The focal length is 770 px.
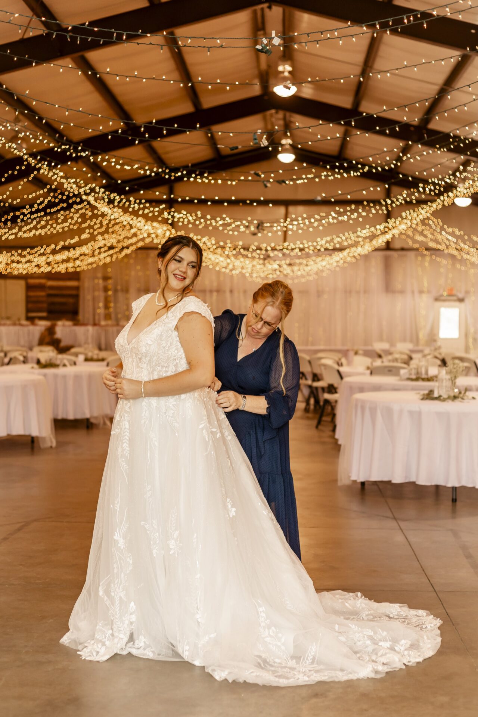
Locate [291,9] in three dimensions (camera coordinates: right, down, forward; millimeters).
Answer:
(647, -4305, 9453)

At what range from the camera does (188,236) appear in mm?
2660

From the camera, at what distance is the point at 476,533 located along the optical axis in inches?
179

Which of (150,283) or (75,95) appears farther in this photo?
(150,283)

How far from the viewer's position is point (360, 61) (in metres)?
10.4

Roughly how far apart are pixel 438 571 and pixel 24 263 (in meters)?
12.9

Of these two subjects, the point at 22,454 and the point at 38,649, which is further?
the point at 22,454

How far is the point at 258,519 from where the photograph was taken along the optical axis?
280cm

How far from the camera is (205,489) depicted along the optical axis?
2676mm

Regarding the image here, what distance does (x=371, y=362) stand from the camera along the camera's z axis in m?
11.0

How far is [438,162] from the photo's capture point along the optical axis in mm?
13852

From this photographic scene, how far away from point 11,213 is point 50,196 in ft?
9.94

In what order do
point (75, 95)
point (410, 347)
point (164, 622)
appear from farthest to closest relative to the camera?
point (410, 347) > point (75, 95) > point (164, 622)

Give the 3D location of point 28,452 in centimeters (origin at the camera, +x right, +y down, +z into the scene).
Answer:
(-204, 91, 746)

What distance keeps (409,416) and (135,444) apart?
10.3 feet

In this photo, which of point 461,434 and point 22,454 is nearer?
point 461,434

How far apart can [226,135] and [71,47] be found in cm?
672

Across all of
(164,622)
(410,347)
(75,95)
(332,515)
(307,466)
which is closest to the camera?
(164,622)

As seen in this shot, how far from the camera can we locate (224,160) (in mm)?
17422

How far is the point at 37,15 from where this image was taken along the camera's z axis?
7953mm

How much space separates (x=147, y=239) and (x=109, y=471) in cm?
1351

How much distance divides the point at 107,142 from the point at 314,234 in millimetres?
6538

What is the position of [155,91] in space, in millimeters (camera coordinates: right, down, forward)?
(-1264, -4029, 11555)
